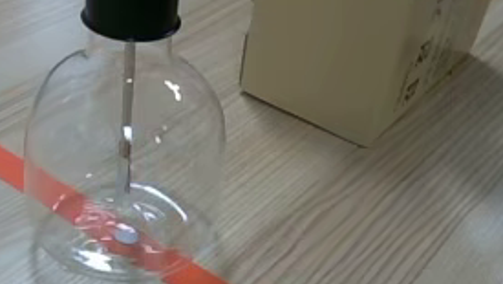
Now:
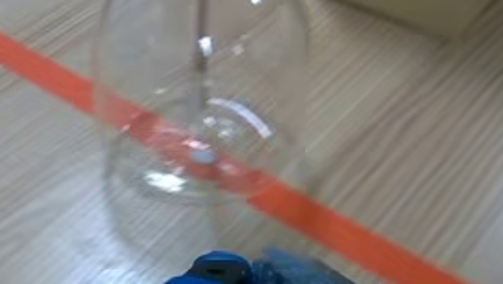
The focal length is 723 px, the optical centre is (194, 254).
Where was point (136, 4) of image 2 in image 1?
[66, 93]
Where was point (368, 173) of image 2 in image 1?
[279, 260]
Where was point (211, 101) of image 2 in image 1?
[133, 186]
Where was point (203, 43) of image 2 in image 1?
[126, 131]
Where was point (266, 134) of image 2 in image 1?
[186, 220]
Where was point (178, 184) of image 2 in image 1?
[101, 260]
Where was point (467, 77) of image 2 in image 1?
[375, 180]
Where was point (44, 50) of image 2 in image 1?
out of view
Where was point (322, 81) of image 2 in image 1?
[244, 175]
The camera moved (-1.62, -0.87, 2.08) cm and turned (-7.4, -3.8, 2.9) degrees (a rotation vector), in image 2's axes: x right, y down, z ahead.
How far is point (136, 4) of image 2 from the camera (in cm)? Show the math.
In image 1: (66, 93)
Lens distortion: small
Corrected for the turn = (66, 93) rotated by (7.4, 3.8, -2.9) degrees = (101, -1)
Shift in x = 101 - 136 = -35 px
Pixels from centre = 101 - 194 = -93 px
Depth = (focal length × move right - pixels from centre × move ahead) / shift = (723 × (-1.62) - (-93) × 2.08) / (-35) = (-1171.26 - (-193.44)) / (-35) = -977.82 / (-35) = 27.9 cm
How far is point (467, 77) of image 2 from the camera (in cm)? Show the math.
In image 1: (375, 180)
Lens distortion: small
Corrected for the turn = (375, 180) rotated by (7.4, 3.8, -2.9) degrees = (425, 71)
Shift in x = 425 - 467 = -42 px
Pixels from centre = 425 - 194 = 231 px
Depth = (focal length × move right - pixels from centre × move ahead) / shift = (723 × (-1.62) - 231 × 2.08) / (-42) = (-1171.26 - 480.48) / (-42) = -1651.74 / (-42) = 39.3 cm
